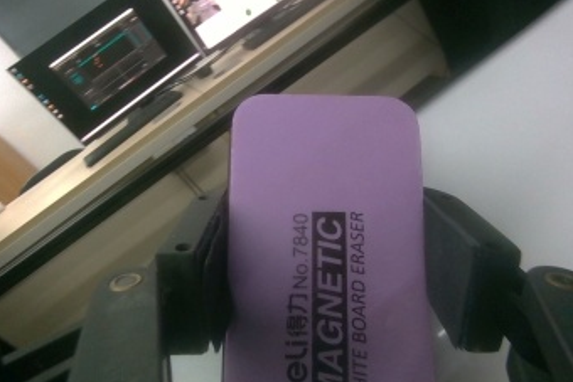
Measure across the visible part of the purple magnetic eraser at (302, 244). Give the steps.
Physical span ≈ 4.6 cm
Endpoints: (230, 244), (422, 244)
Span in pixels = 422 - 230 = 192 px
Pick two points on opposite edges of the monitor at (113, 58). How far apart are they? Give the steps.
Physical span ≈ 64.0 cm
Endpoints: (46, 107), (173, 15)
Span in pixels = √((173 - 46)² + (107 - 15)²) = 157 px
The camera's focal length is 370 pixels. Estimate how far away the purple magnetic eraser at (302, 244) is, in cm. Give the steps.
Distance from the camera = focal length · physical span / span in pixels = 370 · 4.6 / 192 = 8.9 cm
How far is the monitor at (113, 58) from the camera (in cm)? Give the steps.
Distance from the camera = focal length · physical span / span in pixels = 370 · 64.0 / 157 = 150.8 cm
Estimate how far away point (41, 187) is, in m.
1.50
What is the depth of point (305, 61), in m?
1.01
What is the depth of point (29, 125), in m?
4.27
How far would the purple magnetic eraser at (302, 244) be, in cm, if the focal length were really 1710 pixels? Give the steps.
Distance from the camera = focal length · physical span / span in pixels = 1710 · 4.6 / 192 = 41.0 cm
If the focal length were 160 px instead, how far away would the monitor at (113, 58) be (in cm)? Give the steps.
Distance from the camera = focal length · physical span / span in pixels = 160 · 64.0 / 157 = 65.2 cm
